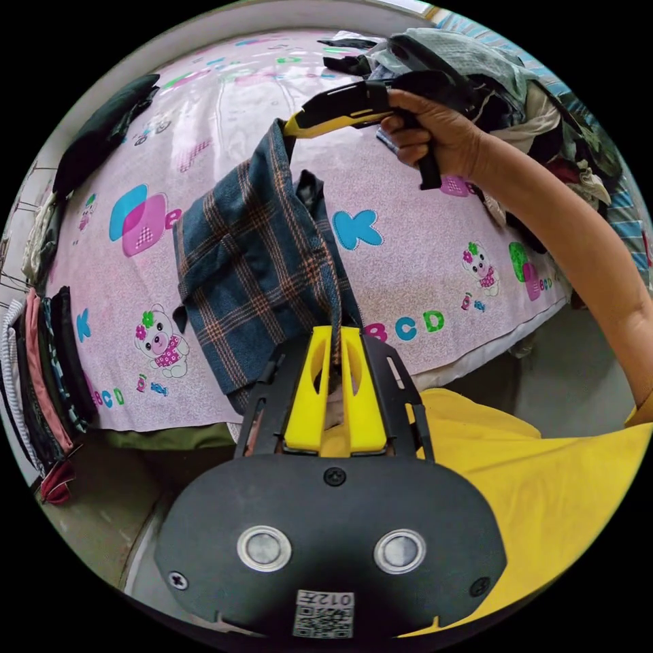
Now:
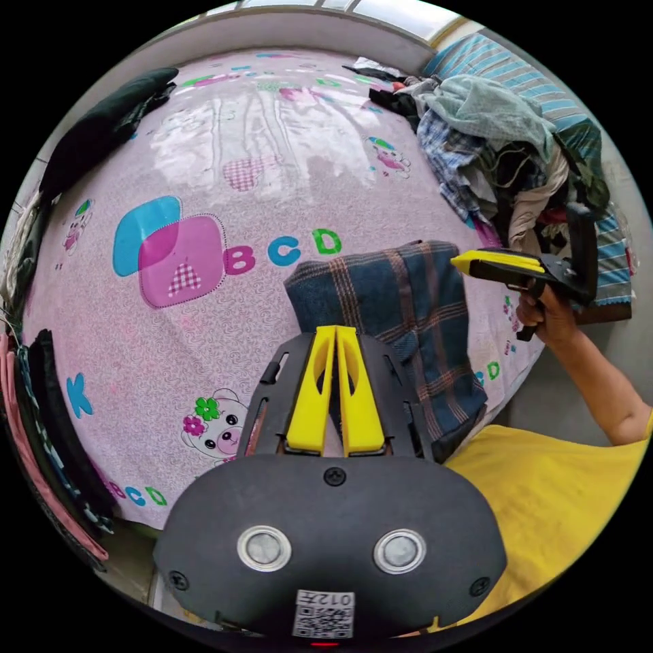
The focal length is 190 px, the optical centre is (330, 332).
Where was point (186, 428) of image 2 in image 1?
[136, 335]
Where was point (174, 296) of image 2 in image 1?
[138, 248]
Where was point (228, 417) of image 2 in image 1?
[158, 325]
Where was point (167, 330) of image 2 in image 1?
[133, 269]
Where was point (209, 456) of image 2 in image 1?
[147, 356]
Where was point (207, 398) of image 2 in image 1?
[148, 311]
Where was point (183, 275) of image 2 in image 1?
[144, 234]
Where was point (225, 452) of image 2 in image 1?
[155, 353]
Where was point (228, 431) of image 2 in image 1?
[157, 336]
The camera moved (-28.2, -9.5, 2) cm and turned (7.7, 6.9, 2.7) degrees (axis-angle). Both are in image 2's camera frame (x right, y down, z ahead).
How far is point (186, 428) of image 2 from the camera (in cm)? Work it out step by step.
Match in image 1: (136, 335)
Lens distortion: too large to triangulate
Depth by eye ≈ 24.8 cm
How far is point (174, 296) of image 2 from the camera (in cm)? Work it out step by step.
Match in image 1: (138, 248)
Lens distortion: too large to triangulate
Depth by eye ≈ 25.2 cm
